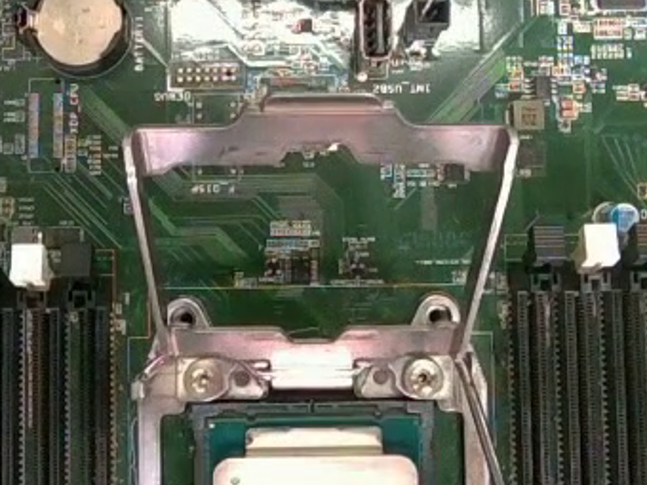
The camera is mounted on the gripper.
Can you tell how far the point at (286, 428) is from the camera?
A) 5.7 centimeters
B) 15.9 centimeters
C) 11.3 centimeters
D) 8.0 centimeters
B) 15.9 centimeters

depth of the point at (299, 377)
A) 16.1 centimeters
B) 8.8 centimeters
A) 16.1 centimeters

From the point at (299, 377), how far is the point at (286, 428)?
1.1 centimeters.

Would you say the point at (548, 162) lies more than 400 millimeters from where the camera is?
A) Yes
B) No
B) No

